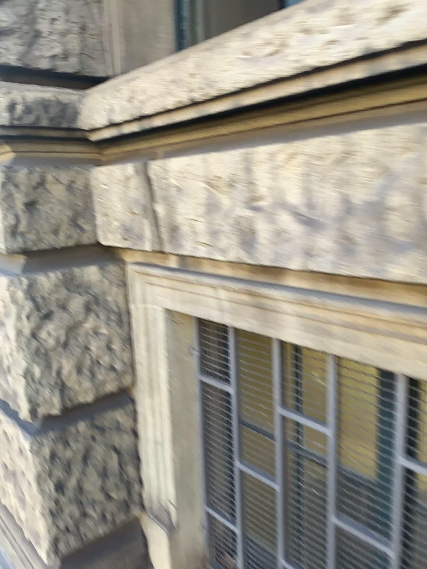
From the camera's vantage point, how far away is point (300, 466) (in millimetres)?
1321

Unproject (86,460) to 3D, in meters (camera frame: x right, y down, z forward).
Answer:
(-0.43, 0.62, 1.62)

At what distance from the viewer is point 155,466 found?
5.36 ft

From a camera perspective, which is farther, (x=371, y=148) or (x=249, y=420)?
(x=249, y=420)

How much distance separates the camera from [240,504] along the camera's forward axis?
4.96ft

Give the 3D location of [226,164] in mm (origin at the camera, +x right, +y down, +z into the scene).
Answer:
(31, -250, 1039)

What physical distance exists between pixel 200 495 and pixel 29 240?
3.45 feet

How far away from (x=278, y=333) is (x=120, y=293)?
0.66 meters

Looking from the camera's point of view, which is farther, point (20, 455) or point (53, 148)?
point (20, 455)

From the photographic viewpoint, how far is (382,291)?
0.87 metres

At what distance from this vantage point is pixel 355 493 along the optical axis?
3.95 ft

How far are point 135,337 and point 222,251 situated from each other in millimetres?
610

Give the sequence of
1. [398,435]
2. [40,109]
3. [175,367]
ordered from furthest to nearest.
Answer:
1. [175,367]
2. [40,109]
3. [398,435]

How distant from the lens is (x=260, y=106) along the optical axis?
98 centimetres

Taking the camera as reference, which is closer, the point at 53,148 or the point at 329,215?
the point at 329,215

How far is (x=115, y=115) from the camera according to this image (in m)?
1.28

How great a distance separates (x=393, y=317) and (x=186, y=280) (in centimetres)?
61

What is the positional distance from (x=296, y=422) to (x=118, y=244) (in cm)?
74

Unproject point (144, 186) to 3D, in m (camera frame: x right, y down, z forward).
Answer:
(-0.19, -0.25, 1.30)

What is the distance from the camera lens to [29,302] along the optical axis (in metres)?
1.40

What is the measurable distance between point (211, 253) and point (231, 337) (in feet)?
1.16

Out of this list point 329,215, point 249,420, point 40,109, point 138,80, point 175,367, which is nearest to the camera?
point 329,215

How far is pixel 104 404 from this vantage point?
164 cm
